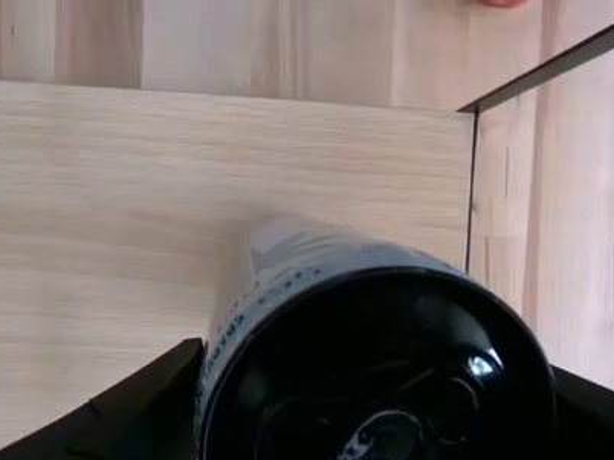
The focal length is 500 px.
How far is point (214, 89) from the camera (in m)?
0.267
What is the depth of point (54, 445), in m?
0.061
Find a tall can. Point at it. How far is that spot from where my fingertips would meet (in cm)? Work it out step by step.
Where the fingertips would meet: at (357, 360), depth ≈ 10.9 cm
Tall can: at (376, 404), depth ≈ 7.5 cm
Ahead = object depth - fingertip depth = 7.5 - 10.9 = -3.4 cm
Right of the fingertips ≈ 0.0 cm
Down from the fingertips ≈ 0.1 cm
Distance = √(ahead² + right² + down²) = √((-3.4)² + 0.0² + 0.1²) = 3.4 cm
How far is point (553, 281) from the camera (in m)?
0.302
